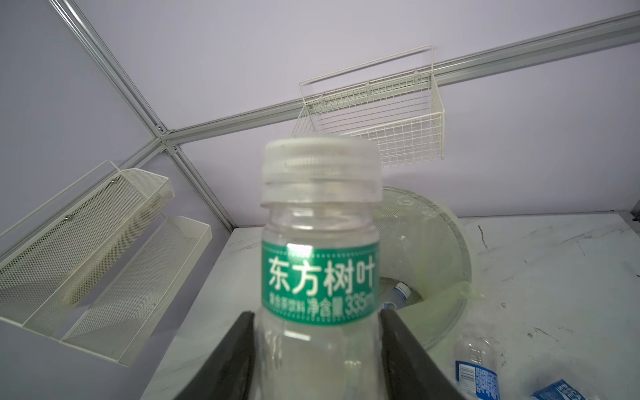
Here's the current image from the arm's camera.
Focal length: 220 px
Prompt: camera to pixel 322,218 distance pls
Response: 0.064 metres

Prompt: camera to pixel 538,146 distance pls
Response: 0.487 metres

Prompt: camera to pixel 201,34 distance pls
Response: 0.491 metres

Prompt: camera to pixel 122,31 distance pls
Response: 0.529 metres

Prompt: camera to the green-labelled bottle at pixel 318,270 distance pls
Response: 0.061 metres

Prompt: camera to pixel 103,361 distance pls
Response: 0.532 metres

